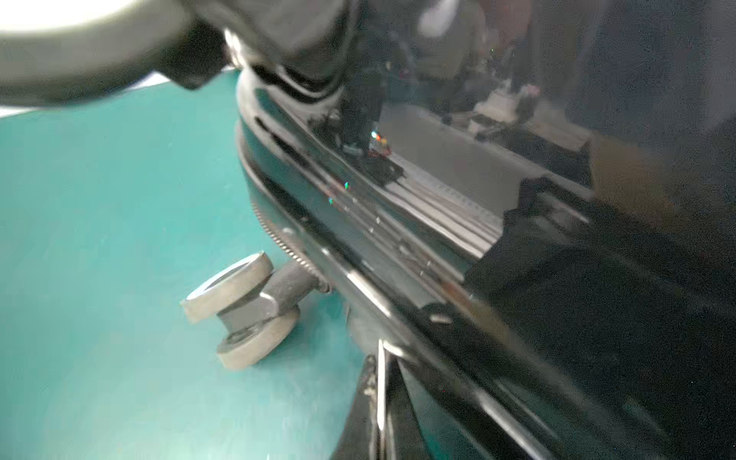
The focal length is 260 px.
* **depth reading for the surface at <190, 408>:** 0.166 metres
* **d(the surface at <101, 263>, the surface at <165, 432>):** 0.147 metres
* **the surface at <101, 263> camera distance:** 0.217 metres
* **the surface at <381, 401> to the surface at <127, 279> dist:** 0.244 metres
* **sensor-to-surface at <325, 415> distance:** 0.173 metres
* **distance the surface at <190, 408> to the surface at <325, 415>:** 0.087 metres
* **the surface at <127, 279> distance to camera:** 0.212 metres
